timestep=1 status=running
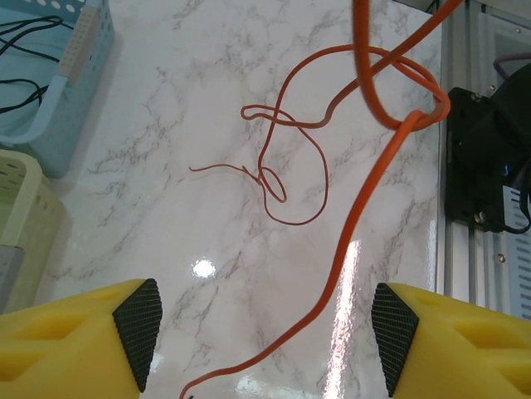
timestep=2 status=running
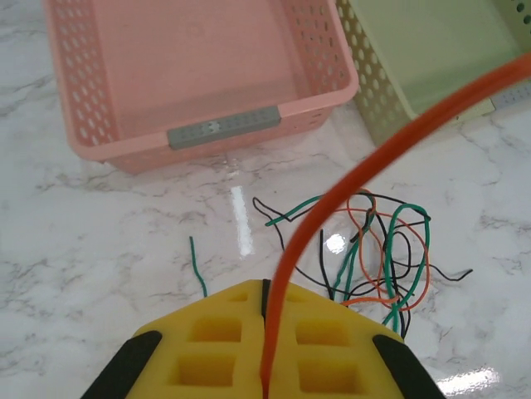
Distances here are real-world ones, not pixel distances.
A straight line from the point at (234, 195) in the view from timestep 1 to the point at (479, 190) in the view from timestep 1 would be 28.5 cm long.
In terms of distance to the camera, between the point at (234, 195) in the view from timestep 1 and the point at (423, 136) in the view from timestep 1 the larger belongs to the point at (423, 136) in the view from timestep 1.
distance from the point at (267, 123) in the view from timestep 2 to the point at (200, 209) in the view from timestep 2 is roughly 10.9 cm
